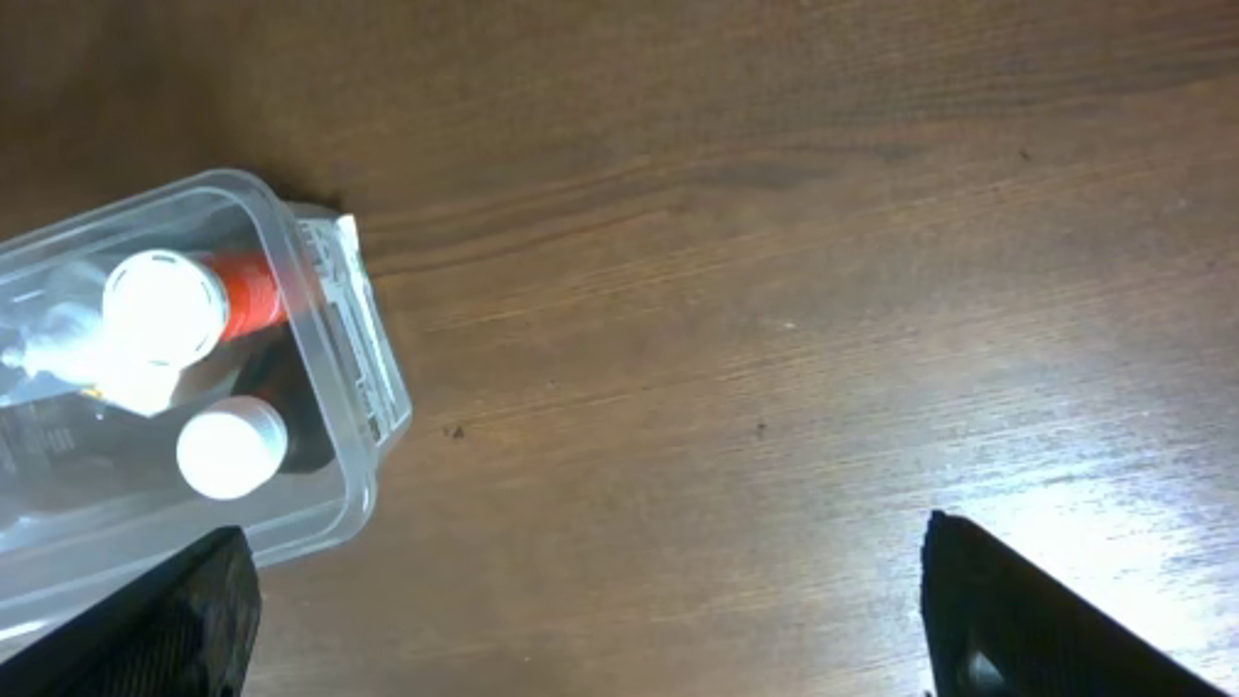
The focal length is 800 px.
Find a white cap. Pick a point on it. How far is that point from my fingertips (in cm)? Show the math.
Where the fingertips would meet: pixel (555, 571), depth ≈ 9.5 cm
White cap: pixel (234, 433), depth ≈ 25.3 cm
Ahead = object depth - fingertip depth = 25.3 - 9.5 = 15.8 cm
Right of the fingertips ≈ -10.3 cm
Down from the fingertips ≈ 1.4 cm
Total distance = √(ahead² + right² + down²) = √(15.8² + (-10.3)² + 1.4²) = 18.9 cm
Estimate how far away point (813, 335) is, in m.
0.344
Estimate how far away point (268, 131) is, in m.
0.360
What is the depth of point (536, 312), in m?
0.355
